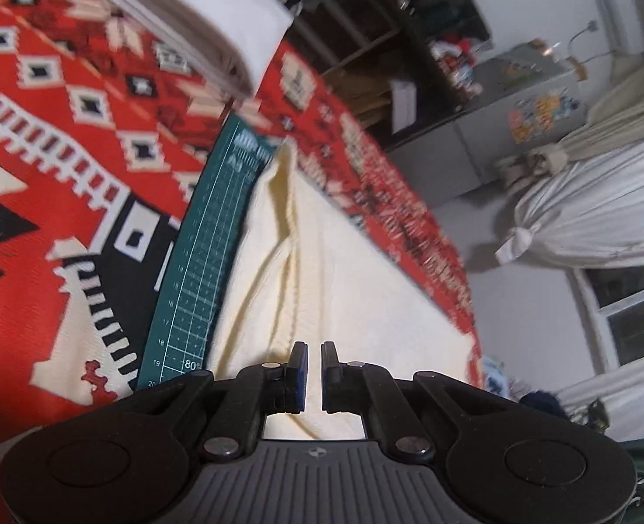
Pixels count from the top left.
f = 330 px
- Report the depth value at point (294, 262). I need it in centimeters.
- Around 20.9 cm
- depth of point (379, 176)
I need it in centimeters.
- Around 49.6 cm
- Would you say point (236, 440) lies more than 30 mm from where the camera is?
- Yes
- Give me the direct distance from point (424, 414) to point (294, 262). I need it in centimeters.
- Around 14.3 cm
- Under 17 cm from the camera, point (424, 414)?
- Yes
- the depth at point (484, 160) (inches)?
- Around 64.9 in
